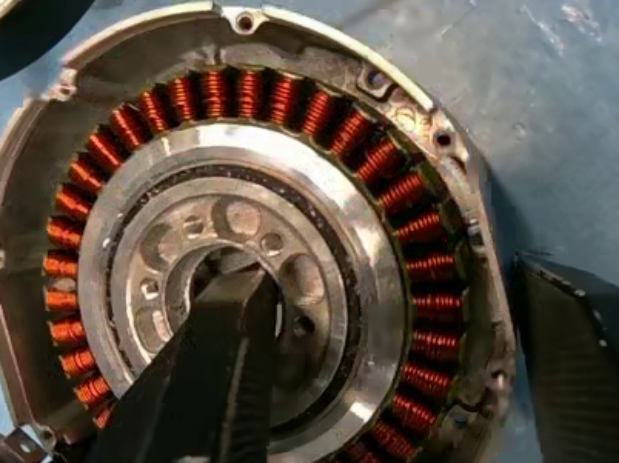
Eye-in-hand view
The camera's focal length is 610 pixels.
Input: I'd like the distance from the camera to the motor housing at [378, 265]. Answer in a sentence.
Output: The range from the camera to the motor housing at [378, 265] is 93 millimeters.
Input: distance from camera to point [103, 448]? Answer in a sentence.
Output: As far as I can tell, point [103, 448] is 68 millimeters from the camera.
Input: How far is point [530, 189] from me, looking through this camera? Answer in a sentence.
Output: Relative to the camera, point [530, 189] sits at a depth of 108 millimeters.
Input: What's the distance to point [236, 297] from the camera position? Answer in a sentence.
Output: From the viewpoint of this photo, point [236, 297] is 91 millimeters away.
Input: How much distance separates the camera from point [113, 196]? Answer in a sentence.
Output: Seen from the camera, point [113, 196] lies at a depth of 107 millimeters.
Input: Would you say point [133, 297] sits under 200 millimeters away from the camera?
Output: yep
Input: What's the camera depth reading for point [284, 226]? Answer in a sentence.
Output: As far as I can tell, point [284, 226] is 97 millimeters from the camera.
